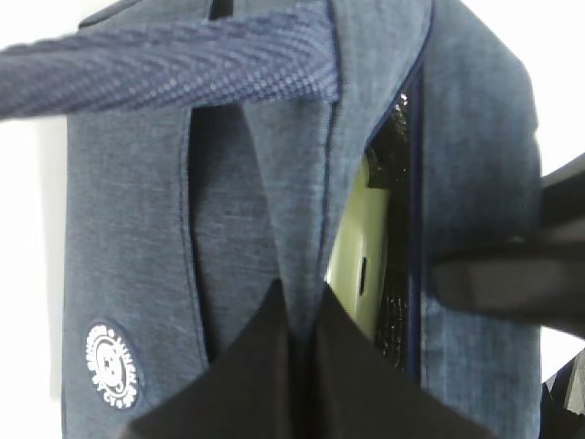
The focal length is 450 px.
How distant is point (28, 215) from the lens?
0.251 meters

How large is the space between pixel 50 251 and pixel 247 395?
231 millimetres

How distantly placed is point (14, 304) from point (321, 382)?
236 mm

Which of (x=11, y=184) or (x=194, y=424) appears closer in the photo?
(x=194, y=424)

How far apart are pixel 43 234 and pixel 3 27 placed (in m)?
0.114

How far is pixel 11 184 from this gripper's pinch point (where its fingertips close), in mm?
205

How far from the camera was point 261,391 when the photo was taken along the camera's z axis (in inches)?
2.65

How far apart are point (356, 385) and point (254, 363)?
0.058 feet

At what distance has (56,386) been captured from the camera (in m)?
0.259

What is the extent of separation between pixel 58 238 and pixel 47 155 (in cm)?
4.7

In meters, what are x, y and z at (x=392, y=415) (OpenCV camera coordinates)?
(0.014, 0.029, 0.062)

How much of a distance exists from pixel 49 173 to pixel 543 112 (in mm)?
444

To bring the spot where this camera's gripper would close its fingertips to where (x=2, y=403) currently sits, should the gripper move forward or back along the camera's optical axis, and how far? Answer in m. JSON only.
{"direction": "forward", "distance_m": 0.127}

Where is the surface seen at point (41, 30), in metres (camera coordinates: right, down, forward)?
(-0.139, -0.097, 0.252)

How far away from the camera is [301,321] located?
0.100 m

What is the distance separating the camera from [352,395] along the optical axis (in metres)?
0.067

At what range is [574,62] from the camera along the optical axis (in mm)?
479

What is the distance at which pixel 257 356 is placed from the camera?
0.079 metres

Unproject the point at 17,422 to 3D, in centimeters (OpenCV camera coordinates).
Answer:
(-15.2, 12.1, 25.1)

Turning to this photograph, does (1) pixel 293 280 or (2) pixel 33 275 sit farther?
(2) pixel 33 275

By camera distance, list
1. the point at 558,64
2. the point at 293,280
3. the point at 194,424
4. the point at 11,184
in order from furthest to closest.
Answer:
the point at 558,64 > the point at 11,184 > the point at 293,280 > the point at 194,424

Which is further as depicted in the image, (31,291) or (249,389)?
(31,291)

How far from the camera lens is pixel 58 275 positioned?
0.258 metres

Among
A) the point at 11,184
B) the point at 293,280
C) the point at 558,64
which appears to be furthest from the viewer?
the point at 558,64

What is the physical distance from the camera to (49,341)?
257 mm

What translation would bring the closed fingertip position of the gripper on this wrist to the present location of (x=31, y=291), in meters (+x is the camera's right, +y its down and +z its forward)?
(-0.147, 0.017, 0.132)

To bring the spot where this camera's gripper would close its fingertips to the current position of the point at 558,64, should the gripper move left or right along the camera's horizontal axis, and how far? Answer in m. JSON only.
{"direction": "right", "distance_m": 0.272}
